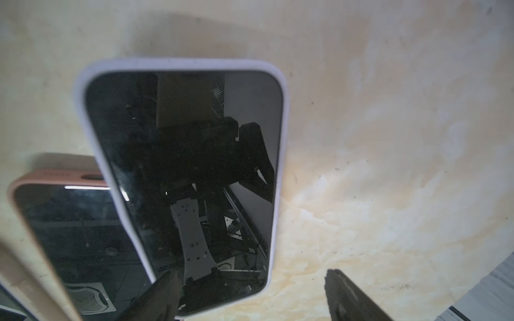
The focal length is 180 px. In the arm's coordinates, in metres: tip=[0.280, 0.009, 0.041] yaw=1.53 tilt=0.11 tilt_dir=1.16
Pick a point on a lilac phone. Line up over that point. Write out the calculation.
Lilac phone: pixel (184, 166)
Spot straight below the gripper: (251, 233)
Error right in the picture ≈ -0.033 m
Error up in the picture ≈ 0.049 m
Picture right, in the arm's axes = (cos(yaw), sin(yaw)) = (cos(1.53), sin(1.53)) = (0.041, 0.999)
Picture up, in the arm's axes = (-sin(yaw), cos(yaw)) = (-0.999, 0.041)
Move = error right × picture right + error up × picture up = -0.033 × (0.041, 0.999) + 0.049 × (-0.999, 0.041) = (-0.050, -0.031) m
Target = tip + move = (0.280, 0.009) + (-0.050, -0.031) = (0.230, -0.022) m
Length of the move = √((-0.050)² + (-0.031)²) = 0.059 m
Lined up before moving (within 0.02 m)? 0.059 ≥ 0.02, so no
